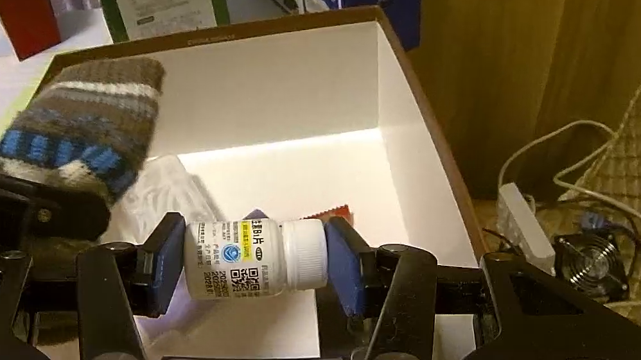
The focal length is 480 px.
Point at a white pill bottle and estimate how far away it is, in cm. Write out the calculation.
Position in the image: (236, 259)
Edge pixels: (252, 218), (258, 297)
Size in the image = sqrt((258 - 252)**2 + (297 - 218)**2) = 79 px
True size ~ 2.4 cm
Distance from the camera = focal length * true size / size in the image = 480 * 2.4 / 79 = 14.6 cm
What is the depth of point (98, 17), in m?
0.657
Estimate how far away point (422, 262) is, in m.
0.090
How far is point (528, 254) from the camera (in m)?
0.532
